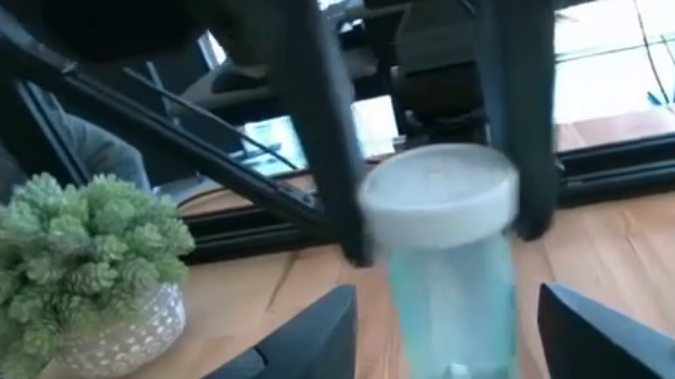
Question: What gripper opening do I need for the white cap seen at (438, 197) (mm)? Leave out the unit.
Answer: 26

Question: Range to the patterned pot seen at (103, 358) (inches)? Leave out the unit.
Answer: 13

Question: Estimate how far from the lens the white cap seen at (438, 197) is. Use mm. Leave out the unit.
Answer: 75

